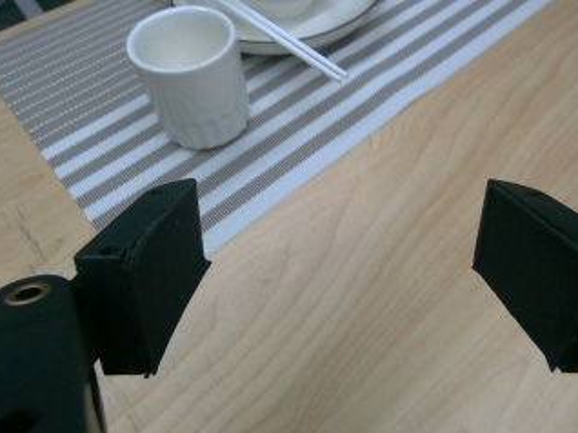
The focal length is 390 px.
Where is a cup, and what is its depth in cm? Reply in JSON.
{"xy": [184, 53], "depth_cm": 26.6}
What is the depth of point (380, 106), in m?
0.295
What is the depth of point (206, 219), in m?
0.245
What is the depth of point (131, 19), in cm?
36.1
